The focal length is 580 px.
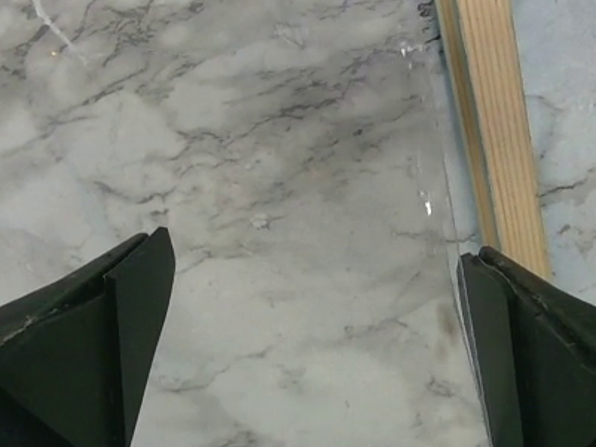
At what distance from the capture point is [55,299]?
10.8 centimetres

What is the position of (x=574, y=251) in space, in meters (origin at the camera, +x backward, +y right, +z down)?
(-0.205, 0.100, 0.010)

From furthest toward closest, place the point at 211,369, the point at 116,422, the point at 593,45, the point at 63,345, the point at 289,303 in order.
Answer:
1. the point at 211,369
2. the point at 289,303
3. the point at 593,45
4. the point at 116,422
5. the point at 63,345

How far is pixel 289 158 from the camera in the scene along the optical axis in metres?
0.205

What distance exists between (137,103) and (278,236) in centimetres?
6.9

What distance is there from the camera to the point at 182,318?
0.243 m

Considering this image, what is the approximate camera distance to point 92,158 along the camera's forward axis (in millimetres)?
216

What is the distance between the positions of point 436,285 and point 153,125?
0.390 feet

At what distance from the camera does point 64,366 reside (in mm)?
106

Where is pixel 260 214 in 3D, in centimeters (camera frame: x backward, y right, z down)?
(-21.7, -1.3, -0.4)

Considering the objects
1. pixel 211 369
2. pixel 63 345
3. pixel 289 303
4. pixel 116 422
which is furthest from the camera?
pixel 211 369

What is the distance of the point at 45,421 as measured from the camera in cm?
9.9

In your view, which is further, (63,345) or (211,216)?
(211,216)

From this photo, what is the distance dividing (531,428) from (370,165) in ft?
0.378

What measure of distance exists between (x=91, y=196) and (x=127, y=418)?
4.25 inches

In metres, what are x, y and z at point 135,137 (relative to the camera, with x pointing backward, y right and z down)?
(-0.210, -0.057, -0.031)

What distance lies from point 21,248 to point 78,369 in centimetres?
14.6

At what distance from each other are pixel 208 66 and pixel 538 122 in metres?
0.111

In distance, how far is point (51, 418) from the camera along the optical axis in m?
0.101

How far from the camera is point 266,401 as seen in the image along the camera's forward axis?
25.7cm

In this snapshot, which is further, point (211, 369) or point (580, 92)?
point (211, 369)

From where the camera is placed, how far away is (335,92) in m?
0.192
